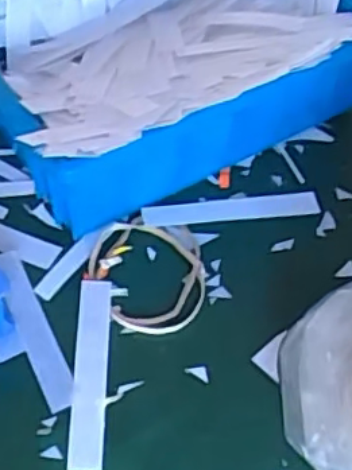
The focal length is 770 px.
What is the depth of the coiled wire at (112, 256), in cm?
52.1
